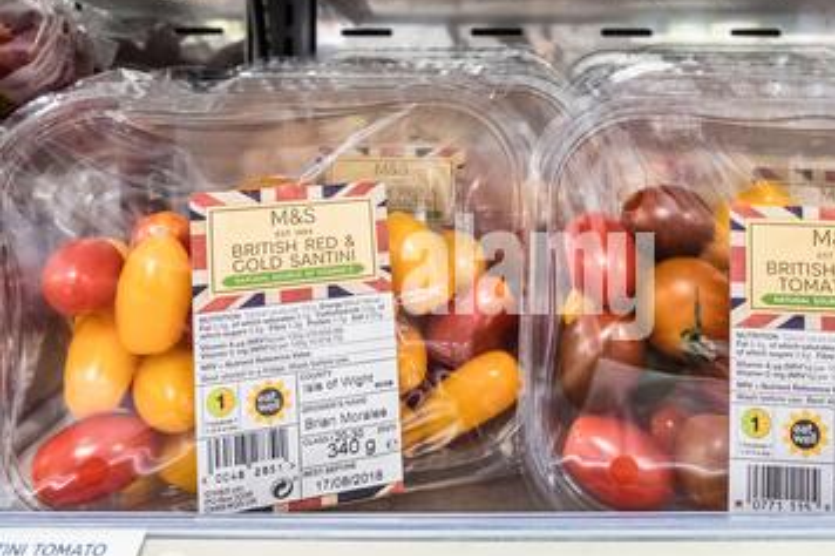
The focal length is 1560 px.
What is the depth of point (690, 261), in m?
0.511
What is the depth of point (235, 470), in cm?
48.2
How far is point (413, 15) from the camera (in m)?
0.655
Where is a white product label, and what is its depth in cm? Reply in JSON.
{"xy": [294, 348], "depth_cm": 48.6}
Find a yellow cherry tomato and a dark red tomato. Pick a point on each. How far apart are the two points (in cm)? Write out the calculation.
Yellow cherry tomato: at (153, 296), depth ≈ 49.3 cm
Dark red tomato: at (94, 458), depth ≈ 49.1 cm
Gap in the image plane ≈ 5.4 cm
Depth gap = 49.3 - 49.1 = 0.2 cm
Distance = √(gap in the image plane² + depth gap²) = √(5.4² + 0.2²) = 5.4 cm
